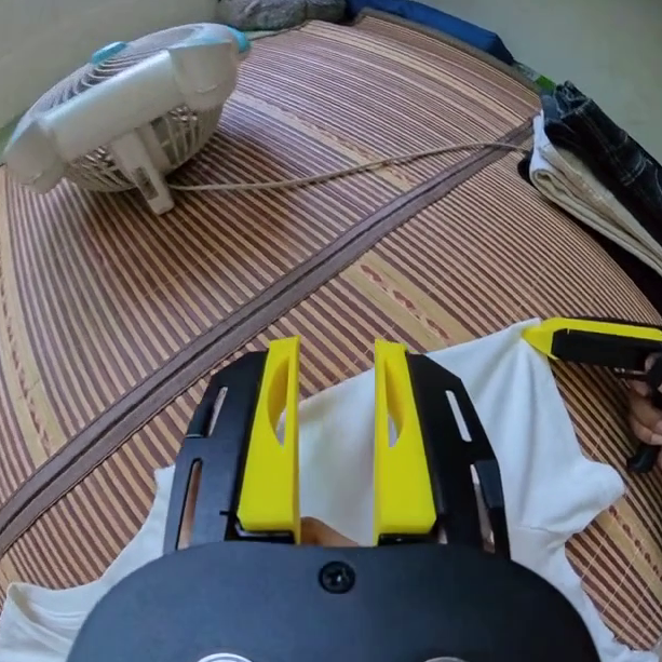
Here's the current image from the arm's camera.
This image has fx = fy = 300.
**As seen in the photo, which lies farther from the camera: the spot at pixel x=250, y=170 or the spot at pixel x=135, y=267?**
The spot at pixel x=250, y=170

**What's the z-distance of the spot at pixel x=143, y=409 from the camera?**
9.3 in

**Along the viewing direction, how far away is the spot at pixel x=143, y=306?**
11.2 in

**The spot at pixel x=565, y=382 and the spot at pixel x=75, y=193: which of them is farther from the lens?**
The spot at pixel x=75, y=193

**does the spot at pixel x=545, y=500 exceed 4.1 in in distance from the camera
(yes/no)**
Yes

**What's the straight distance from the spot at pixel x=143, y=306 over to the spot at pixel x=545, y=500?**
17.5 in

